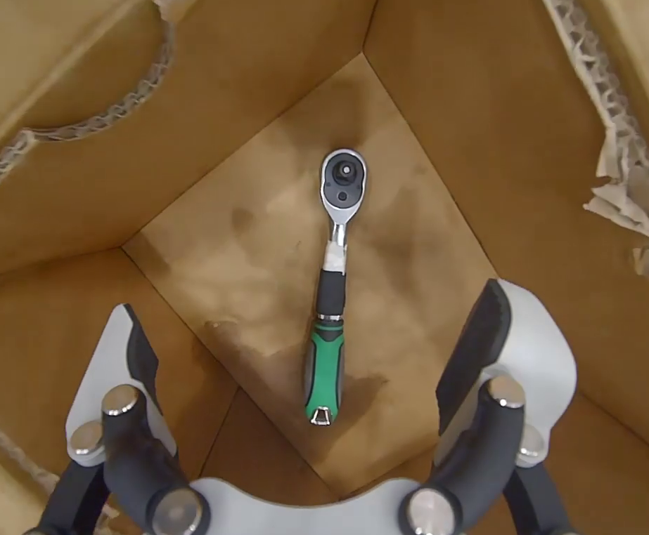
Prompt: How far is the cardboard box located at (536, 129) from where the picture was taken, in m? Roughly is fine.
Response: 0.12 metres, roughly.

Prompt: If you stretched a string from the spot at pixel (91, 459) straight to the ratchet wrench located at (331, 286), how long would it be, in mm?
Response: About 179 millimetres, straight-line.

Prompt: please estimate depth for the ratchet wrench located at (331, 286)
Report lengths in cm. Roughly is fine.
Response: 24 centimetres from the camera.

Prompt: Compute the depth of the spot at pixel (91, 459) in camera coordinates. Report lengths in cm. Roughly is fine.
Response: Approximately 8 centimetres.

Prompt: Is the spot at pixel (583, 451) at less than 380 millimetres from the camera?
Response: yes

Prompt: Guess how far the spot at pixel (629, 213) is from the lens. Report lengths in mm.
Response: Its depth is about 101 millimetres.

